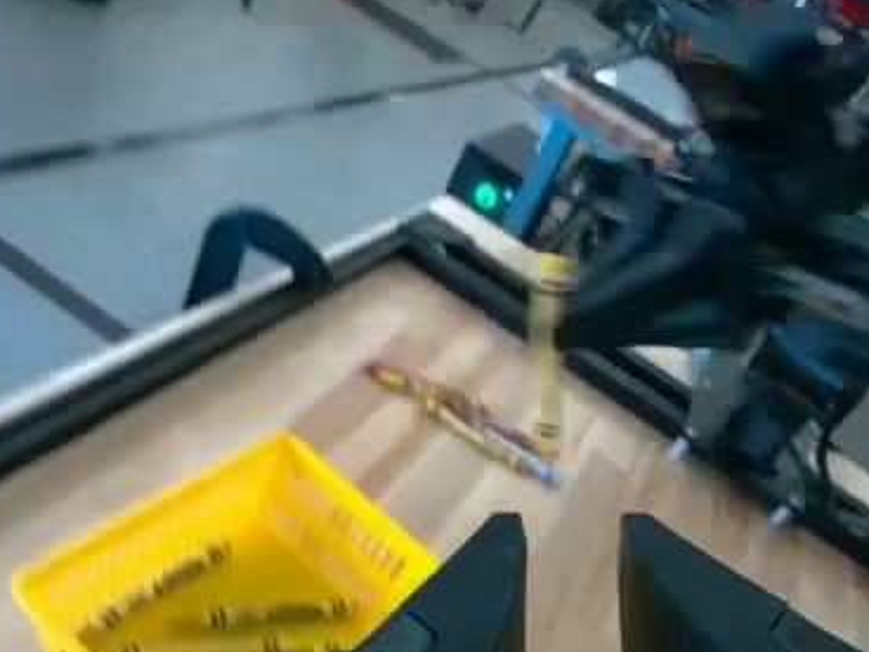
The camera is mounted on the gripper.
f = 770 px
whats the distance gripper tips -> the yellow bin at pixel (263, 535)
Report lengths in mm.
335
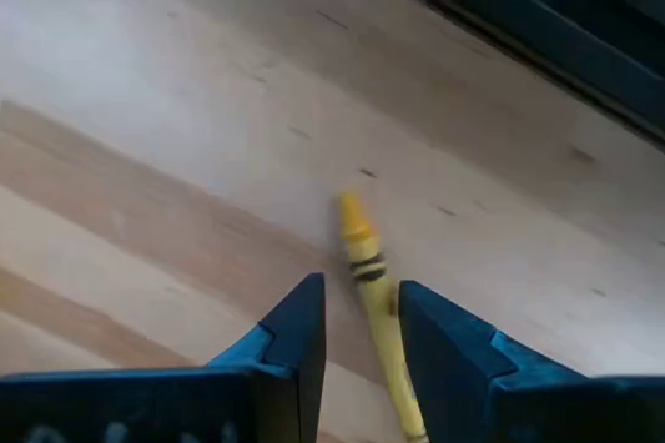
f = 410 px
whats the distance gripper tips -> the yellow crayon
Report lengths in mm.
5
